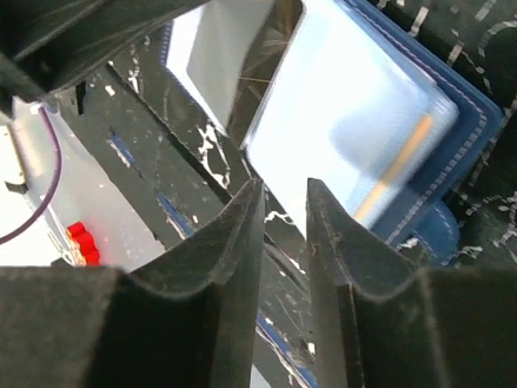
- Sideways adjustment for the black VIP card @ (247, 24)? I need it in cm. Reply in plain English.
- To be in line with the black VIP card @ (247, 24), the fingertips should slide 1.5cm left.
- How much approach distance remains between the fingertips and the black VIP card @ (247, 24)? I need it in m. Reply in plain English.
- Along the tool axis, the black VIP card @ (247, 24) sits beyond the tool tip by 0.069m.
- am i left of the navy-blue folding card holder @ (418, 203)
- Yes
